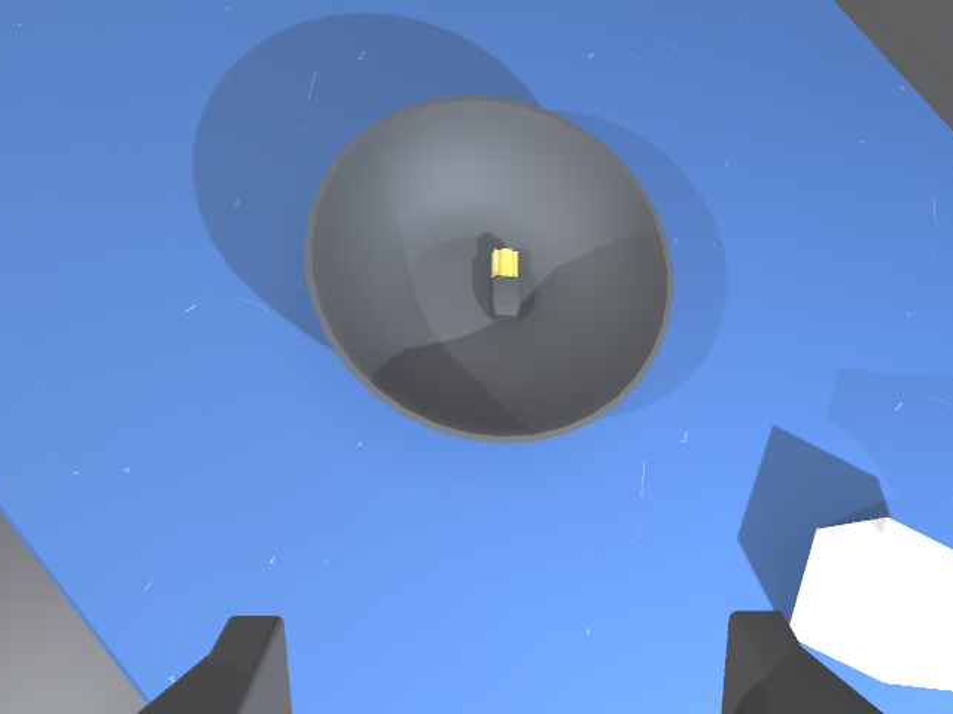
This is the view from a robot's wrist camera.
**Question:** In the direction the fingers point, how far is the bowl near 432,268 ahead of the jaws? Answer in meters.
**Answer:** 0.302 meters

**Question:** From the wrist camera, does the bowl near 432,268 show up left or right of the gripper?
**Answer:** left

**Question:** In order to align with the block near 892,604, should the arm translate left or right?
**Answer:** right

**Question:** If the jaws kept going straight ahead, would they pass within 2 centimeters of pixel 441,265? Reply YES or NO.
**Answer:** NO

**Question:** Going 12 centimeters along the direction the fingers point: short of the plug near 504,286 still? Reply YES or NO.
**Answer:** YES

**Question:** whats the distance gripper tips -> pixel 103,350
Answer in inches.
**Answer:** 12.1 inches

